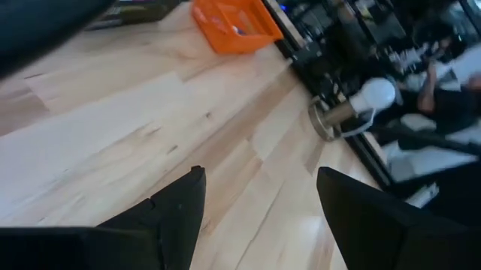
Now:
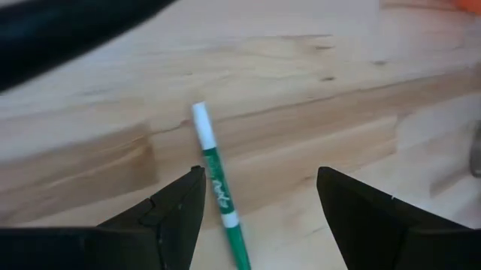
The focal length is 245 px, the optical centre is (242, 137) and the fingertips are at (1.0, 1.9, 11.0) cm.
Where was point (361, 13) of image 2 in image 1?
[170, 94]
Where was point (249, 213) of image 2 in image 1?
out of view
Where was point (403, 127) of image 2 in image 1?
[256, 144]
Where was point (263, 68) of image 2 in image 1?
[114, 173]
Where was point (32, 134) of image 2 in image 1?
out of view
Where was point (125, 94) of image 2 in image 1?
out of view
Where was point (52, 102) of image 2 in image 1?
out of view
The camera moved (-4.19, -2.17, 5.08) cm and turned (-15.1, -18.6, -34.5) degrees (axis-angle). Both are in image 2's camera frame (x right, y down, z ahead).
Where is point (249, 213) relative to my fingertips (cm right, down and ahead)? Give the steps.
Same point in image 1: out of view, so can't triangulate
Depth ≈ 19.0 cm
Right of the camera = (x − centre x) × depth / focal length = (249 − 242) × 19.0 / 245 = 0.5 cm
Down from the camera = (y − centre y) × depth / focal length = (213 − 137) × 19.0 / 245 = 5.9 cm
From the fingertips = (right, down, depth) − fingertips = (0.5, 5.9, 19.0) − (1.0, 1.9, 11.0) = (-0.5, 4.0, 8.0) cm
Is that point where the fingertips would close? no
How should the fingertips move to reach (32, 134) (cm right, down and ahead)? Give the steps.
Same point in image 1: out of view, so can't triangulate
Depth ≈ 12.1 cm
Right of the camera = (x − centre x) × depth / focal length = (32 − 242) × 12.1 / 245 = -10.4 cm
Down from the camera = (y − centre y) × depth / focal length = (134 − 137) × 12.1 / 245 = -0.1 cm
From the fingertips = (right, down, depth) − fingertips = (-10.4, -0.1, 12.1) − (1.0, 1.9, 11.0) = (-11.4, -2.0, 1.1) cm
Is that point where the fingertips would close? no
